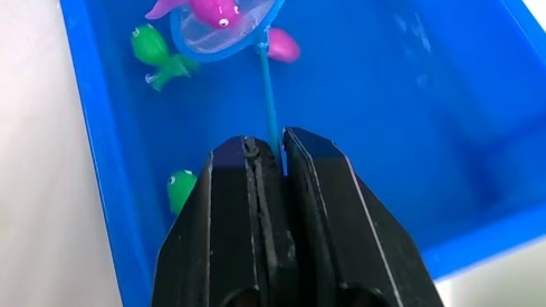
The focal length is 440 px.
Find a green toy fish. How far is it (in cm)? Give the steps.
Location: (149, 46)
Endpoints: (131, 38), (176, 76)
Size in pixels = sqrt((176 - 131)^2 + (76 - 38)^2) = 59 px
Real size: about 3.1 cm
Depth = focal length * real size / size in pixels = 440 * 3.1 / 59 = 23.1 cm
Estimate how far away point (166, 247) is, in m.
0.064
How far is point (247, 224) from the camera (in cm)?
6.2
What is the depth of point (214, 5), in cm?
19.1
